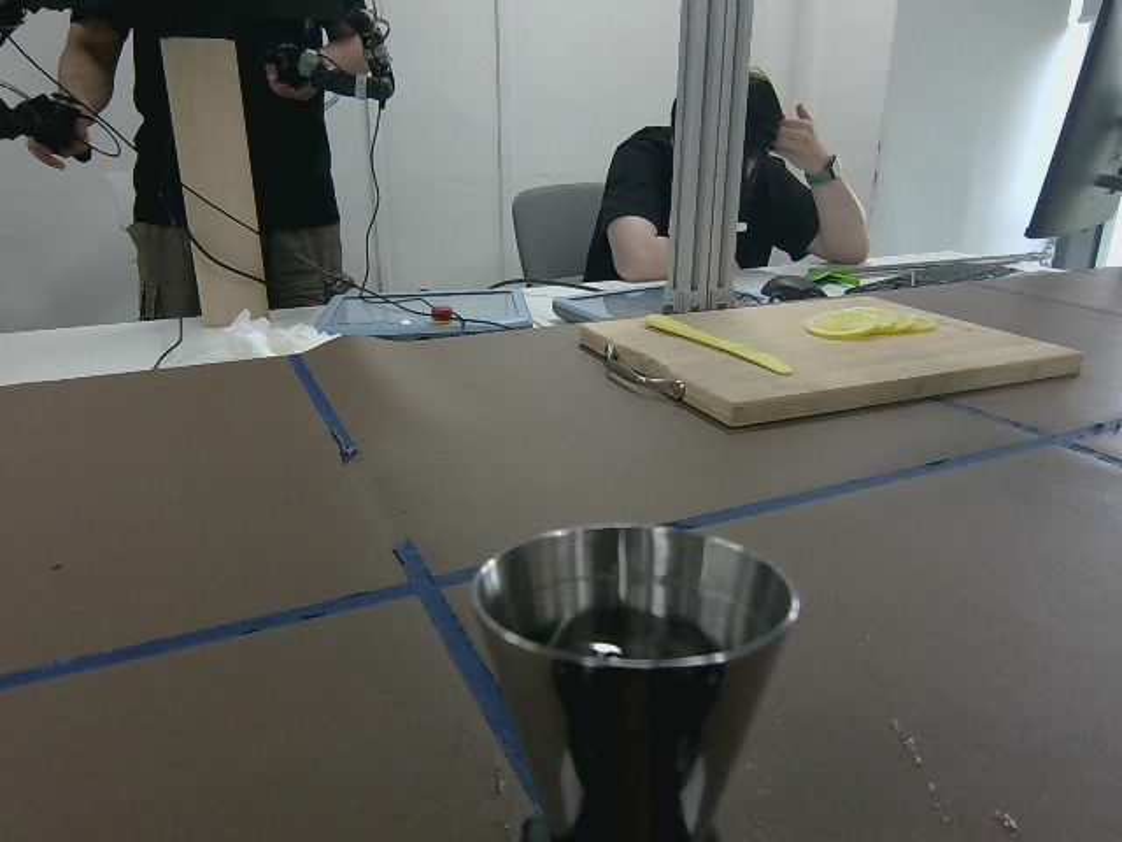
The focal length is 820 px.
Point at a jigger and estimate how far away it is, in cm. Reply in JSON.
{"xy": [609, 744], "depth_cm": 17.0}
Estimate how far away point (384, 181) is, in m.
2.53
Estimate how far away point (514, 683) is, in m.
0.18
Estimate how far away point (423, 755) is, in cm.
25.6
